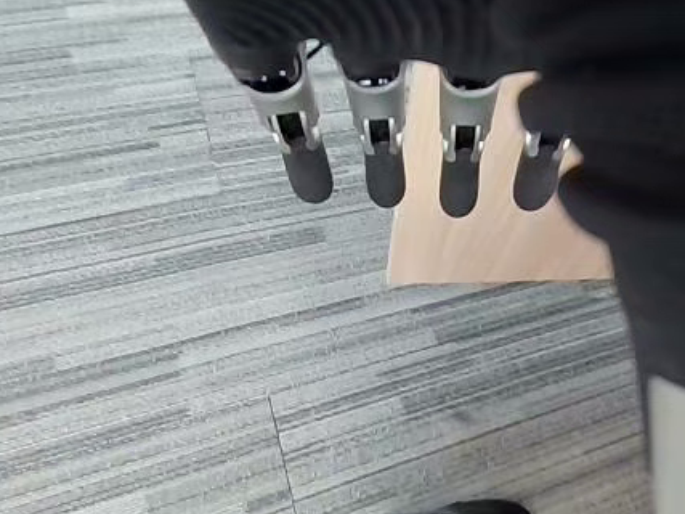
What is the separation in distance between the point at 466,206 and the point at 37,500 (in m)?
0.541

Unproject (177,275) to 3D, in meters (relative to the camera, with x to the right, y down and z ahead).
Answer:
(-0.187, 0.024, 0.603)

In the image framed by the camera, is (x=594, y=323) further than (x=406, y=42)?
Yes

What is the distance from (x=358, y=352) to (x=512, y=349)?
0.623ft

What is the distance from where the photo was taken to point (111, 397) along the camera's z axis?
54.7 centimetres

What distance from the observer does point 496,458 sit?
1.773 feet

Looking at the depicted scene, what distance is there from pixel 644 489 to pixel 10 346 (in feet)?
2.377

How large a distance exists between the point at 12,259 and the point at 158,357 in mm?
196

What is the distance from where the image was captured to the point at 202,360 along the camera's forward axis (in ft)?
1.852

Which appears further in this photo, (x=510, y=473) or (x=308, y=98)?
(x=510, y=473)

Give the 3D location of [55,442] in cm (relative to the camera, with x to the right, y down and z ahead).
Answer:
(-28.9, 19.0, 52.9)

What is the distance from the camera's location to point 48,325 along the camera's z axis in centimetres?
57.4

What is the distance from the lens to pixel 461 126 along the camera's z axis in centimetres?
13.7

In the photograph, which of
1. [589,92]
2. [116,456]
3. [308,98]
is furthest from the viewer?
[116,456]

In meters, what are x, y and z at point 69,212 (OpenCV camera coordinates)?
(-0.311, -0.047, 0.631)

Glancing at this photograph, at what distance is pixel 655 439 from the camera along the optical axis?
0.228ft

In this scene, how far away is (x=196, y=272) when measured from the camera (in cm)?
60.5

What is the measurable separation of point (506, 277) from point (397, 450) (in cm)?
25.1

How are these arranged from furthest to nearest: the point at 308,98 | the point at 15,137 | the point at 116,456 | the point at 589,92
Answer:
the point at 15,137 → the point at 116,456 → the point at 308,98 → the point at 589,92

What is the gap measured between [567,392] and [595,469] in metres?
0.095

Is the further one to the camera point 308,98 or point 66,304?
point 66,304

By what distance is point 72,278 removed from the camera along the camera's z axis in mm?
596

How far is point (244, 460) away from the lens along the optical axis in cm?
53.1
